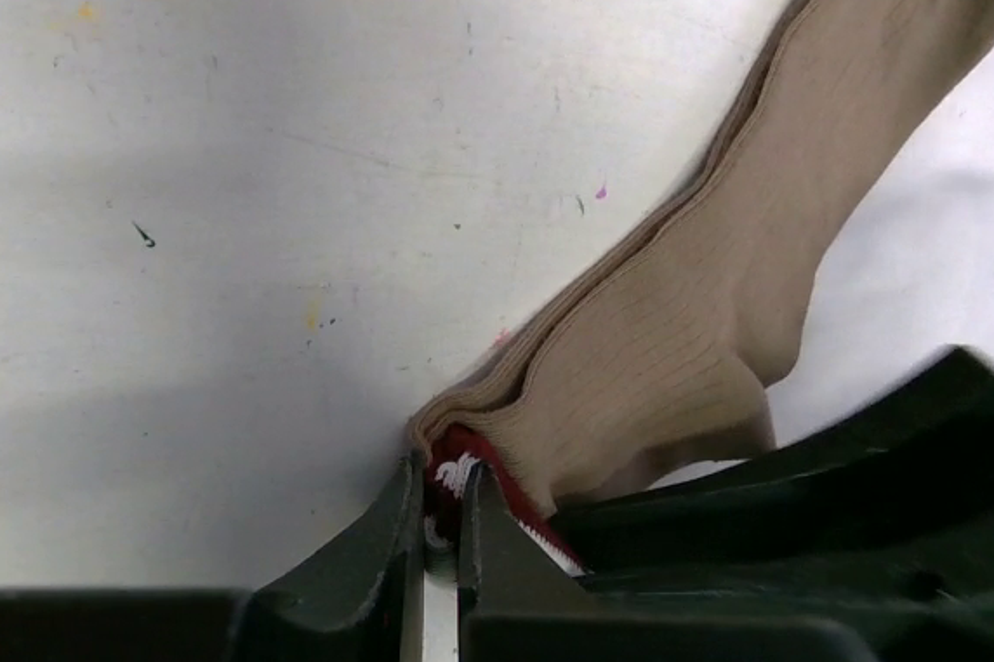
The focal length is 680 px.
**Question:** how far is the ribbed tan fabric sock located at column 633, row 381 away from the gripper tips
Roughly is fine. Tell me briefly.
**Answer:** It measures 6 centimetres.

